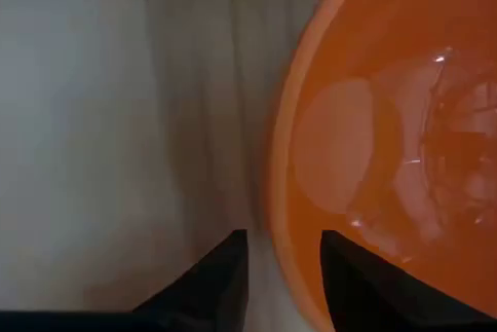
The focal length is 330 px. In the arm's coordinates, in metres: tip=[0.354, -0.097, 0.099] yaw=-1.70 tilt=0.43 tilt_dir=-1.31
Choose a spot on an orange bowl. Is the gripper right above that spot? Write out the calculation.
Orange bowl: pixel (424, 134)
Spot straight below the gripper: (200, 185)
Gap right in the picture: about 0.147 m
Gap up in the picture: about 0.030 m
Picture right, in the arm's axes = (cos(yaw), sin(yaw)) = (cos(-1.70), sin(-1.70)) = (-0.129, -0.992)
Picture up, in the arm's axes = (-sin(yaw), cos(yaw)) = (0.992, -0.129)
Move = gap right * picture right + gap up * picture up = 0.147 * (-0.129, -0.992) + 0.030 * (0.992, -0.129) = (0.011, -0.150) m
Target = tip + move = (0.354, -0.097) + (0.011, -0.150) = (0.365, -0.247) m
Distance to move = sqrt(0.011^2 + (-0.150)^2) = 0.150 m
Lined up (within 0.02 m)? 0.150 >= 0.02, so no
